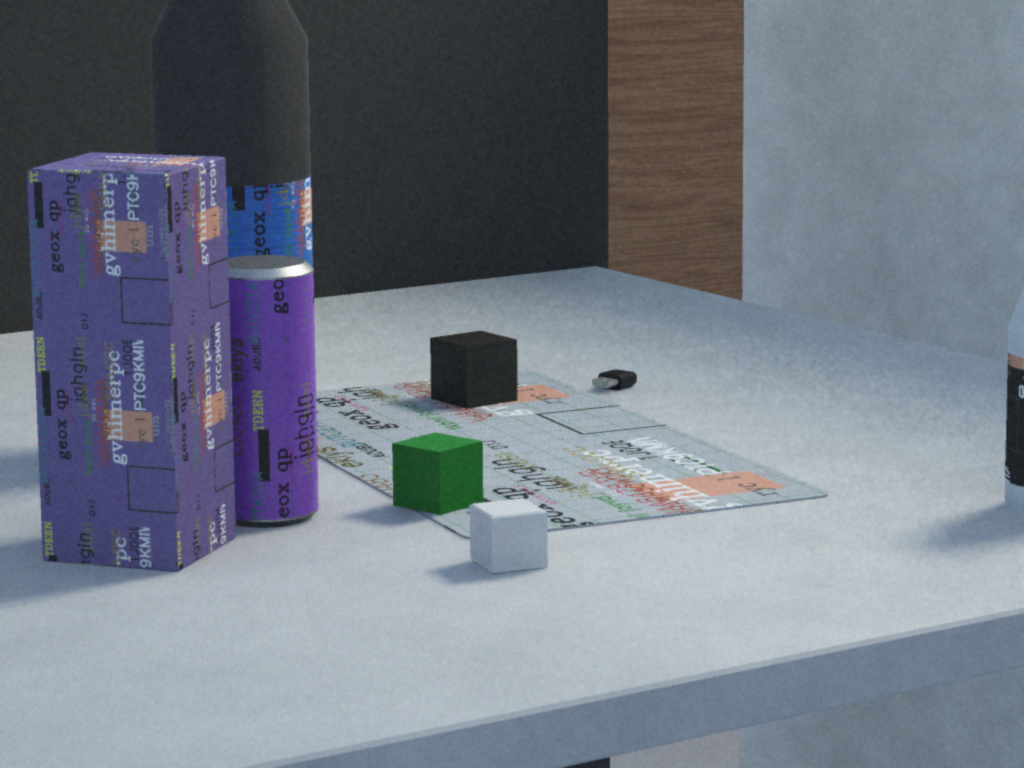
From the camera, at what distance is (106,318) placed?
1.45 metres

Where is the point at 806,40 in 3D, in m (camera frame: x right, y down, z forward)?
(0.228, -0.266, 2.345)

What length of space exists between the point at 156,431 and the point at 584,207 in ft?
3.03

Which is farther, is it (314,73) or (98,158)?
(314,73)

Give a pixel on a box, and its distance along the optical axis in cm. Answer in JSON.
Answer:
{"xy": [132, 359], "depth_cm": 144.8}

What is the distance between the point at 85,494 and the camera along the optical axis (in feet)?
4.83

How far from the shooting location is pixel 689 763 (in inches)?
146.50

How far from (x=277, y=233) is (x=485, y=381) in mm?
210

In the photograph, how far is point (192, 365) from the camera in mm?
1465

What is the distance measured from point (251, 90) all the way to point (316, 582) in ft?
1.08

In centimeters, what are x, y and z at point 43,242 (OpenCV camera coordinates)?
(-22.5, -6.8, 145.2)

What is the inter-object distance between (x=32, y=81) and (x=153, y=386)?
67.2cm

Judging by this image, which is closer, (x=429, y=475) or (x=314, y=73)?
(x=429, y=475)

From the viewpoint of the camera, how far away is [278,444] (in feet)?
5.04

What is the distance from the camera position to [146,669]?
1306 millimetres

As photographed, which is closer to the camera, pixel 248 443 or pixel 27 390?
pixel 248 443

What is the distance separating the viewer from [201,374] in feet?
4.84

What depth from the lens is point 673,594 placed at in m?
1.42
